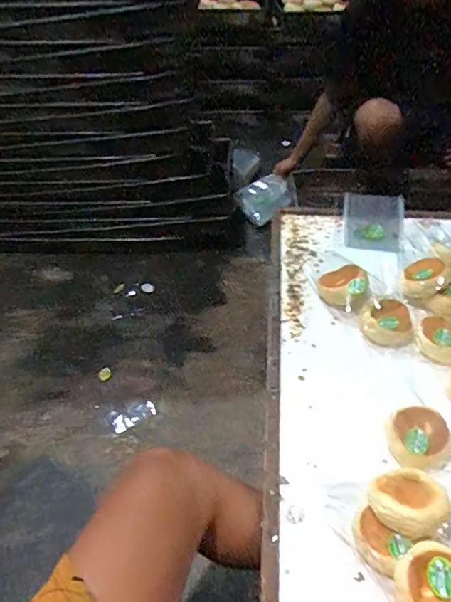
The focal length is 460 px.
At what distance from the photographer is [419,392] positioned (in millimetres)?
735

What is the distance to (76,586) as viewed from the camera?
1.500ft

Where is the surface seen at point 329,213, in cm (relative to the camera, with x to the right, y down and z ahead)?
(24.4, -20.5, 108.5)

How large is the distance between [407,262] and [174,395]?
586 mm

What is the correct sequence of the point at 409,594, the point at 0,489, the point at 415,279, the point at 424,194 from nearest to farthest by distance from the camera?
1. the point at 409,594
2. the point at 415,279
3. the point at 0,489
4. the point at 424,194

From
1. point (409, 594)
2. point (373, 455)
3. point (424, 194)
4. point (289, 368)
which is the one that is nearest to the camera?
point (409, 594)

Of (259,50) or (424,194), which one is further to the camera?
(259,50)

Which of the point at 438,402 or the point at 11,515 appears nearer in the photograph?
the point at 438,402

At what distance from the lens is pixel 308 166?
57.92 inches

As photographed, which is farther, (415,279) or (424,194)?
(424,194)

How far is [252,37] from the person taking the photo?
1.77 meters

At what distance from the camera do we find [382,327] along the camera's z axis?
802 millimetres

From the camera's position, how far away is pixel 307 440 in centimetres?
69.2

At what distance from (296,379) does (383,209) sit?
0.54 metres

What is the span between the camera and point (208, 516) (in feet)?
1.90

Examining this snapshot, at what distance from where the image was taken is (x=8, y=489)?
37.06 inches

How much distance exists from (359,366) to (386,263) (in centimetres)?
25.9

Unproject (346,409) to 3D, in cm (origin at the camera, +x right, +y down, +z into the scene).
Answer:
(19.0, 17.1, 73.2)

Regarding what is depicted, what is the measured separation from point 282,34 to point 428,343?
5.223 ft

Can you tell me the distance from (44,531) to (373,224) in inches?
37.64

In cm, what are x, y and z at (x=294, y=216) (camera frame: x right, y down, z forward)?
(15.8, -19.4, 106.7)

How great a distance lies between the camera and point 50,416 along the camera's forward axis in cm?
100.9

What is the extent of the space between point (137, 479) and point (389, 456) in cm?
36.3
